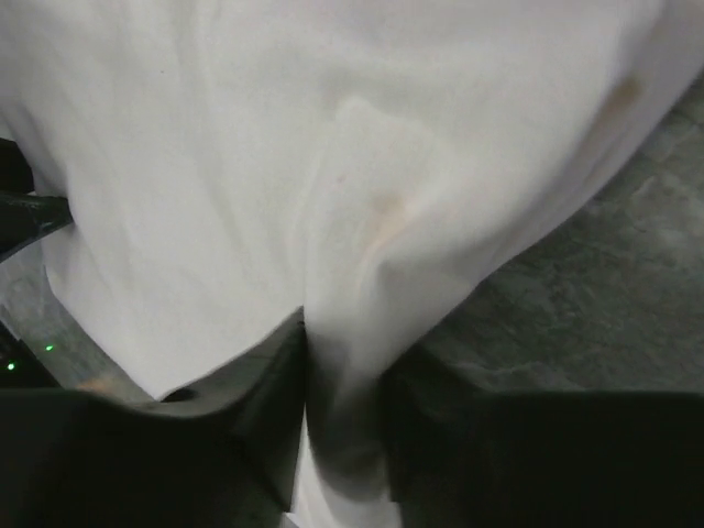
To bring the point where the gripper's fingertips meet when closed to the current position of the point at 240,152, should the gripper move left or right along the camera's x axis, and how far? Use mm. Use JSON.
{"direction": "left", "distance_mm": 34}

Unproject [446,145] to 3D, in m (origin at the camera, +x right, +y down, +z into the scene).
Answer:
(0.020, -0.027, 0.101)

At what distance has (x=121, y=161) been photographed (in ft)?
0.591

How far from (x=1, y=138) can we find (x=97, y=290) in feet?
0.345

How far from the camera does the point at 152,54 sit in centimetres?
14.5

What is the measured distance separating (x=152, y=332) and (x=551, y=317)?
0.589 ft

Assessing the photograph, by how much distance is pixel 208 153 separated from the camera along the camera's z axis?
15.0cm

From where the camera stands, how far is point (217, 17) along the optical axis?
0.124 meters

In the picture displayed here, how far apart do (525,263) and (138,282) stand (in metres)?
0.171

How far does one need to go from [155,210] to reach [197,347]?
0.208 feet

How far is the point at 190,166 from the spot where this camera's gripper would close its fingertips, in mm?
78

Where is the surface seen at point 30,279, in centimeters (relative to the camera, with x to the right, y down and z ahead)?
(-31.5, 1.7, 40.8)

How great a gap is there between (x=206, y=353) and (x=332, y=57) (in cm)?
14.1

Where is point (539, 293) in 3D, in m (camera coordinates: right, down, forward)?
(0.049, 0.009, 0.119)

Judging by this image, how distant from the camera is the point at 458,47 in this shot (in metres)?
0.092

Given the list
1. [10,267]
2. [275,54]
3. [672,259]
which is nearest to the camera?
[672,259]

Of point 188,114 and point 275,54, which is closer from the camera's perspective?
point 275,54

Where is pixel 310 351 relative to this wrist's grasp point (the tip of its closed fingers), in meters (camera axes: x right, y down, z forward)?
(-0.008, 0.006, -0.031)

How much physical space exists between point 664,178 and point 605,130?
2.0cm

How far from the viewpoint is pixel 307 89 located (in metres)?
0.118

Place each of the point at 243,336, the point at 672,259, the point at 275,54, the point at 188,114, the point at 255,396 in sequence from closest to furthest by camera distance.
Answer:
the point at 255,396 → the point at 672,259 → the point at 275,54 → the point at 188,114 → the point at 243,336

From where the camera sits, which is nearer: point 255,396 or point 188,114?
point 255,396

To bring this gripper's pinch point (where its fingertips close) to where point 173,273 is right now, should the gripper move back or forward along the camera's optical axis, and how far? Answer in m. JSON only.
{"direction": "forward", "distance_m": 0.036}

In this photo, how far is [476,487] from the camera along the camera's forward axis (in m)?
0.034

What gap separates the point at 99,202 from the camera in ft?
0.657

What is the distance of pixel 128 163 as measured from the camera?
0.583ft

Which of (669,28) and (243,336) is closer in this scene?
(669,28)
